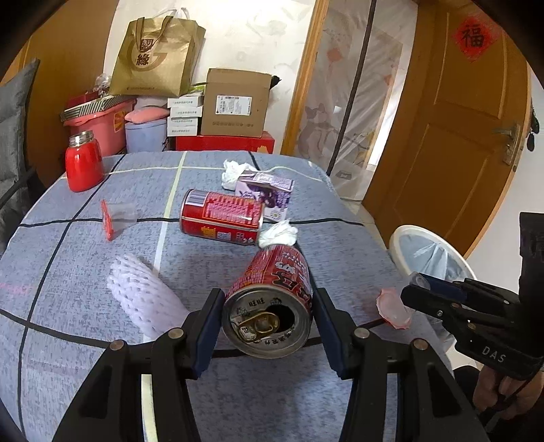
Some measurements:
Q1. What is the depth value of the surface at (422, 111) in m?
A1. The camera is 0.847m from the surface at (422, 111).

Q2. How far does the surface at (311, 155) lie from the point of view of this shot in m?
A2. 1.302m, roughly.

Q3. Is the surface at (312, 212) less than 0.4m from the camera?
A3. Yes.

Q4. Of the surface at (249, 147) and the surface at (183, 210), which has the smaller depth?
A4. It's the surface at (183, 210).

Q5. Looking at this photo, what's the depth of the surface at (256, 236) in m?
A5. Close to 0.215m.

